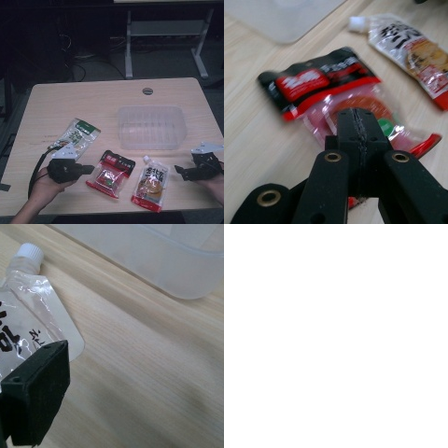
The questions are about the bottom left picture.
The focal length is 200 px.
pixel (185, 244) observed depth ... 3.9 inches.
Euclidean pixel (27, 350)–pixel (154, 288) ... 3.9 inches.
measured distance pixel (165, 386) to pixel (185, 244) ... 3.2 inches.
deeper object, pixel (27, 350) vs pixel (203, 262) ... Pixel (27, 350).
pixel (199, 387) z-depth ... 4.7 inches.
